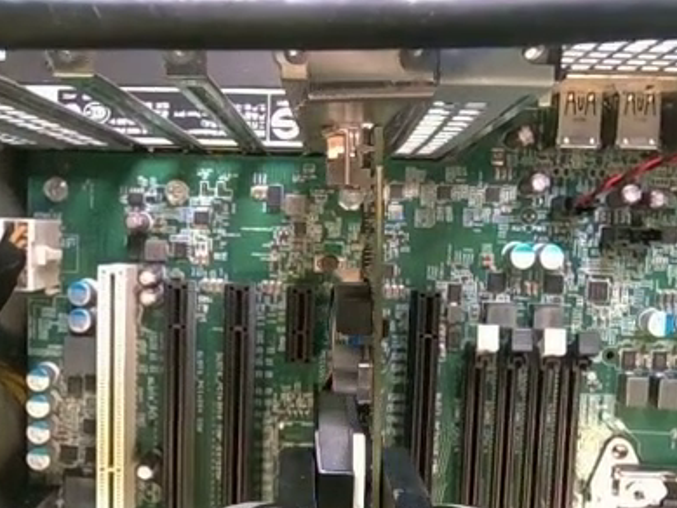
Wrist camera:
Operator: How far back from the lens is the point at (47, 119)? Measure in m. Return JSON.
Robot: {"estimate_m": 0.166}
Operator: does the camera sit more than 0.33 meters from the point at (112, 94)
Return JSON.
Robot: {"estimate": false}
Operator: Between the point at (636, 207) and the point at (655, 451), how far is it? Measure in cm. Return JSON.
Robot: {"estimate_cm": 8.2}
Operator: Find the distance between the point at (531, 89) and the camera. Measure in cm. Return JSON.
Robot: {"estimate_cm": 12.5}
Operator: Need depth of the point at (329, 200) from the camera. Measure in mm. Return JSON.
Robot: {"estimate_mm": 231}
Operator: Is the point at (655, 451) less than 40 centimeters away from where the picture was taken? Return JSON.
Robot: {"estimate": true}
